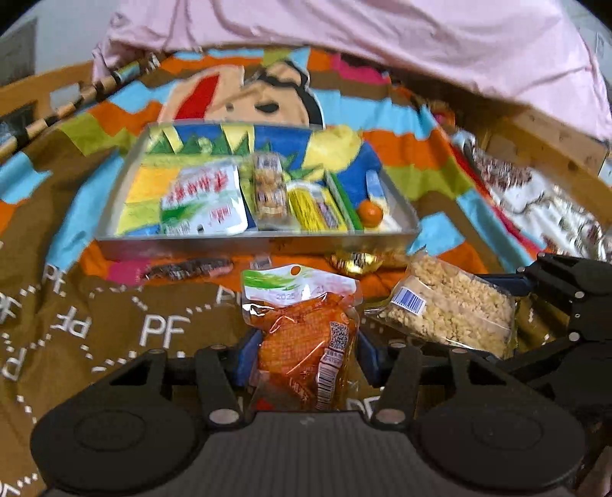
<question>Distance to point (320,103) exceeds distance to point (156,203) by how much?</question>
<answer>179 mm behind.</answer>
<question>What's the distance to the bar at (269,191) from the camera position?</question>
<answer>That's 297 mm.</answer>
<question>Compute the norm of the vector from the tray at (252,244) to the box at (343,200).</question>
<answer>Estimated: 138 mm.</answer>
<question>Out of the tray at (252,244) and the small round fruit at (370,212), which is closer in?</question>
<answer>The tray is nearer the lens.</answer>
